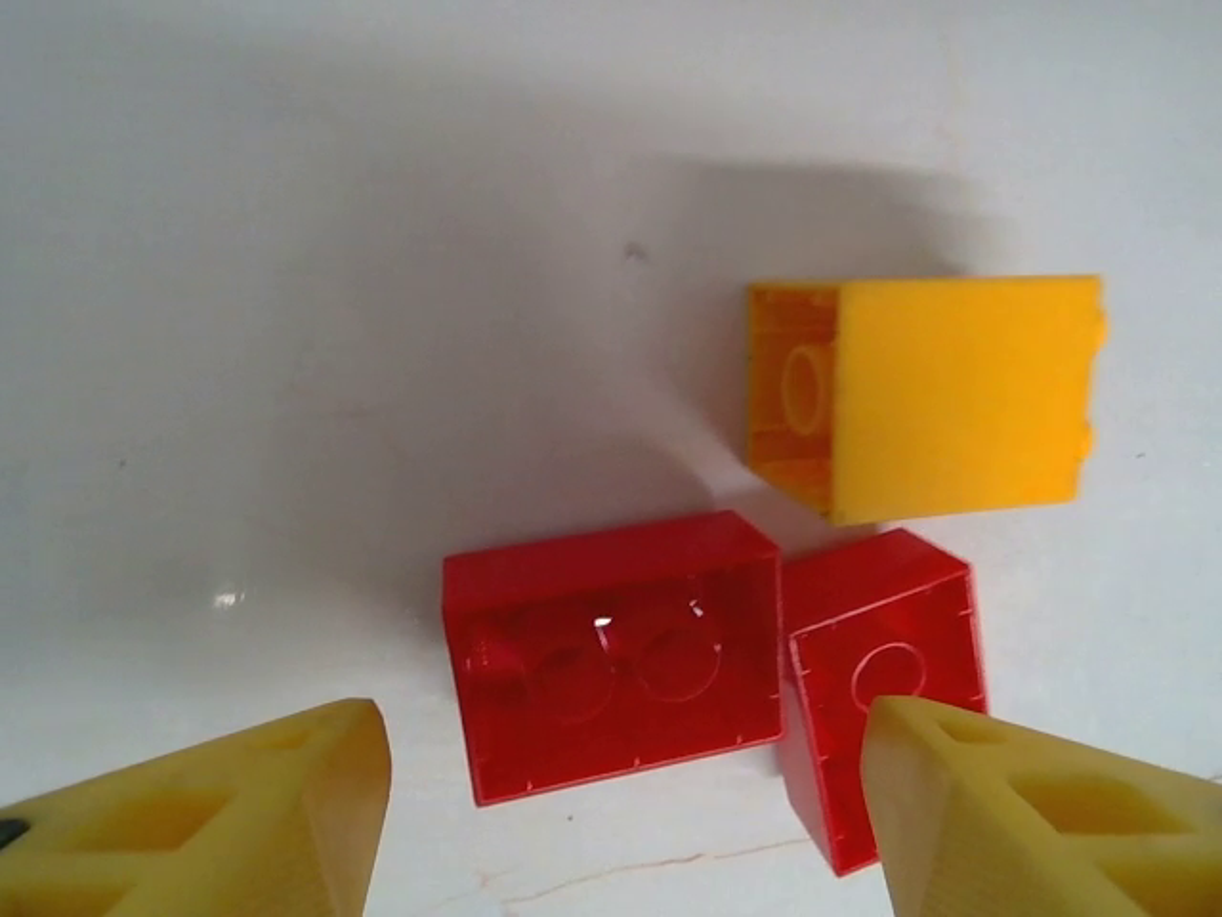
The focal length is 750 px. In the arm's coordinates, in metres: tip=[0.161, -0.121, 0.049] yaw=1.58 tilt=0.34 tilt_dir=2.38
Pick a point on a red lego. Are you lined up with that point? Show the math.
Red lego: pixel (617, 650)
Spot straight below the gripper: (600, 683)
Error right in the picture ~ 0.002 m
Error up in the picture ~ 0.005 m
Picture right, in the arm's axes = (cos(yaw), sin(yaw)) = (cos(1.58), sin(1.58)) = (-0.009, 1.000)
Picture up, in the arm's axes = (-sin(yaw), cos(yaw)) = (-1.000, -0.009)
Move = error right * picture right + error up * picture up = 0.002 * (-0.009, 1.000) + 0.005 * (-1.000, -0.009) = (-0.005, 0.002) m
Target = tip + move = (0.161, -0.121) + (-0.005, 0.002) = (0.156, -0.119) m
Distance to move = sqrt((-0.005)**2 + 0.002**2) = 0.005 m
Lined up (within 0.02 m)? 0.005 < 0.02, so yes
